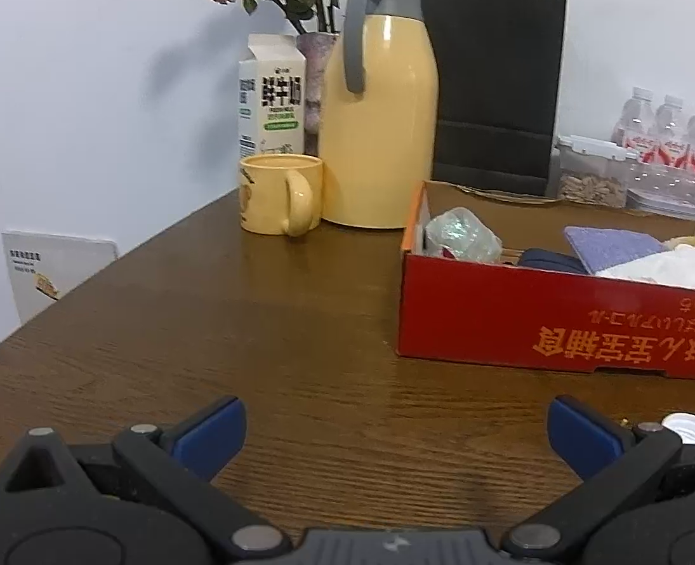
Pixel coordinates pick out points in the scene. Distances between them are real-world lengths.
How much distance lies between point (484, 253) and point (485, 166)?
0.987ft

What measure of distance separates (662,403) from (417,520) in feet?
0.599

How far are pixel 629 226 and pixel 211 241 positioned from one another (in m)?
0.449

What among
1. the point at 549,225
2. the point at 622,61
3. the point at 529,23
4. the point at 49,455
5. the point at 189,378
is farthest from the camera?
the point at 622,61

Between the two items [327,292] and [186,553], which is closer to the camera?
[186,553]

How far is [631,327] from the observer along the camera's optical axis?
25.8 cm

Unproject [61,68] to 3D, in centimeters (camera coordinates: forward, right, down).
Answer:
(81.1, -62.9, -45.2)

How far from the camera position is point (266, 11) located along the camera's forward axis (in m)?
0.703

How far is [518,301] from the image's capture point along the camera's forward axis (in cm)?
26.5

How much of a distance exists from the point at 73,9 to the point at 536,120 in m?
0.934

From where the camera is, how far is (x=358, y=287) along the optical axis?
0.395 m

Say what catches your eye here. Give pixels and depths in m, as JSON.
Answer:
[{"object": "wooden table", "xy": [287, 341], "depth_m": 0.315}]

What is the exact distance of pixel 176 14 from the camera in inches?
28.74

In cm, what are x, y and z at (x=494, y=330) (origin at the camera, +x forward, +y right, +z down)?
(27.7, 8.8, 2.9)

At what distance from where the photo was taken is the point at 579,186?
23.24 inches

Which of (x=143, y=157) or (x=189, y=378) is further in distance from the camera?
(x=143, y=157)

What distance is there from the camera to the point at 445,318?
0.280 m

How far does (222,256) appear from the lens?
0.452 meters
